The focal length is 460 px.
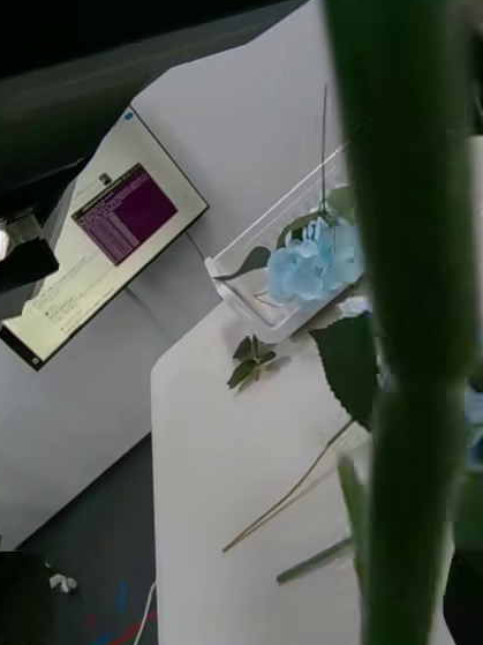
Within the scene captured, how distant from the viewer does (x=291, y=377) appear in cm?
57.6

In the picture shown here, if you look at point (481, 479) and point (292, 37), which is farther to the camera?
point (292, 37)

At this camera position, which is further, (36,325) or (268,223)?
(36,325)

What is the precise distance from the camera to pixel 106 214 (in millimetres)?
1985

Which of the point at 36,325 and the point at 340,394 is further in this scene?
the point at 36,325

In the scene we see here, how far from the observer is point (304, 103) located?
7.410ft

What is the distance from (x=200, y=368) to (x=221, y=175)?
1.652m

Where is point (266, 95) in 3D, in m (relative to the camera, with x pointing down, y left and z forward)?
(-1.089, -0.122, 2.202)

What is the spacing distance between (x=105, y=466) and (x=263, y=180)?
182.3cm

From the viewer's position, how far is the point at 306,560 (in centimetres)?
35.1

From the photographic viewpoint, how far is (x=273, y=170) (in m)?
2.309

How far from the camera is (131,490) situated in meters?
2.255

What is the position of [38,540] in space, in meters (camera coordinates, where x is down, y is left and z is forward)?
(1.272, 1.183, 2.567)

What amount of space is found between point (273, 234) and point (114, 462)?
2.198 meters

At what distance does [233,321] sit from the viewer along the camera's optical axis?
874 mm

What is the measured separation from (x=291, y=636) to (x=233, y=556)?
0.345 feet

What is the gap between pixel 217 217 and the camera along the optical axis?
2.310m

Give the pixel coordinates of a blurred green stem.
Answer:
(409,313)
